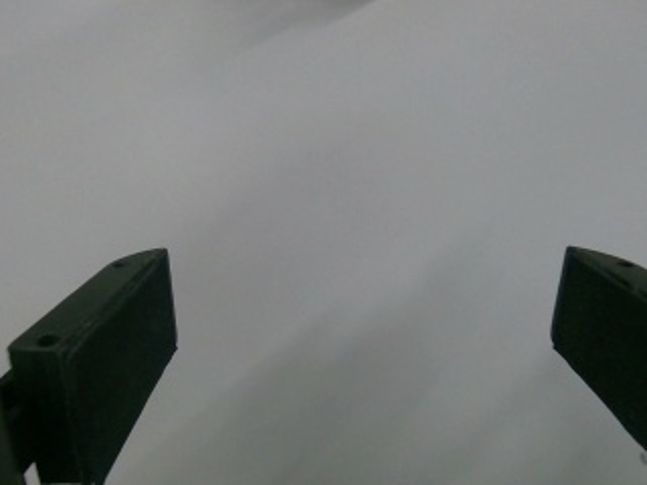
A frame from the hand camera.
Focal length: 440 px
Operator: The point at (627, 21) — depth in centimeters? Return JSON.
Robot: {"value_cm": 20.6}
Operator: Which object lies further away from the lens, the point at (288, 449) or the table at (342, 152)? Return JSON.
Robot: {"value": "table at (342, 152)"}
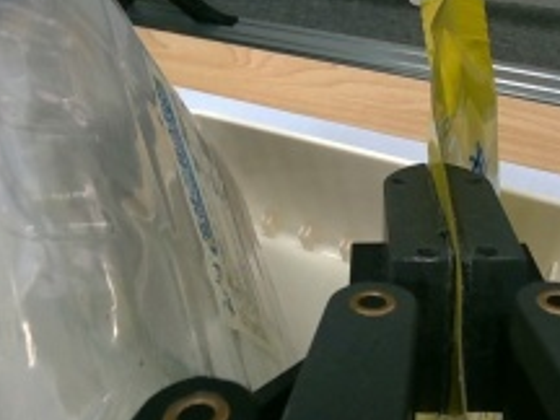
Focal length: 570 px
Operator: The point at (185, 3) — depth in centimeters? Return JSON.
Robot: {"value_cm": 145.3}
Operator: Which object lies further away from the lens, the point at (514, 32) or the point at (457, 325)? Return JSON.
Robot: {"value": "point at (514, 32)"}
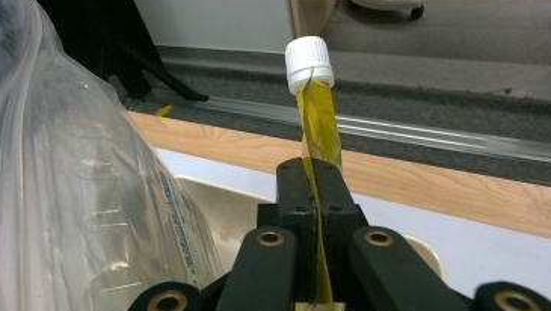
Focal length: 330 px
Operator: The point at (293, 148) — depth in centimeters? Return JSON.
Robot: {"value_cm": 43.1}
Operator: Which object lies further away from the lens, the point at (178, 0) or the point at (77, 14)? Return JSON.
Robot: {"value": "point at (178, 0)"}
